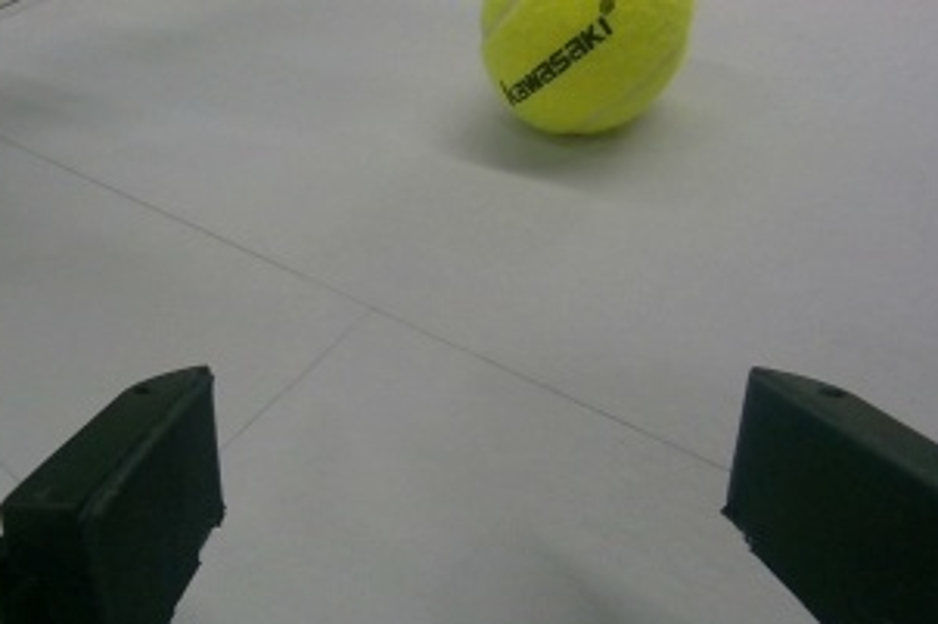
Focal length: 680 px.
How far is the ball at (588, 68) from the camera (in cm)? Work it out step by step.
Actual span ~ 5.7 cm
Edges: (489, 68), (675, 68)
Span in the image = 675 - 489 = 186 px
Depth = focal length * actual span / span in the image = 680 * 5.7 / 186 = 20.8 cm
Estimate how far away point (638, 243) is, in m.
0.196
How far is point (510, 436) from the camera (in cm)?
15.6
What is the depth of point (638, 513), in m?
0.140
